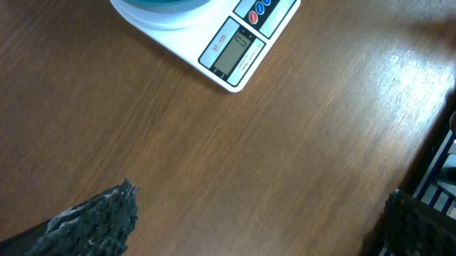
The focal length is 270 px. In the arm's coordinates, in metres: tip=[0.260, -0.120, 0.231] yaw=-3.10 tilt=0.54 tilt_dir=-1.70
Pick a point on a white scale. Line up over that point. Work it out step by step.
White scale: at (219, 33)
Going straight down, the gripper lands at: (243, 148)
Gap right in the picture ≈ -0.031 m
Gap up in the picture ≈ 0.137 m
Picture right, in the arm's axes = (cos(yaw), sin(yaw)) = (cos(-3.10), sin(-3.10)) = (-0.999, -0.042)
Picture up, in the arm's axes = (-sin(yaw), cos(yaw)) = (0.042, -0.999)
Move = gap right × picture right + gap up × picture up = -0.031 × (-0.999, -0.042) + 0.137 × (0.042, -0.999) = (0.037, -0.136) m
Goal = tip + move = (0.260, -0.120) + (0.037, -0.136) = (0.297, -0.256) m
Length of the move = √(0.037² + (-0.136)²) = 0.141 m
Already lined up (within 0.02 m)? 0.141 ≥ 0.02, so no
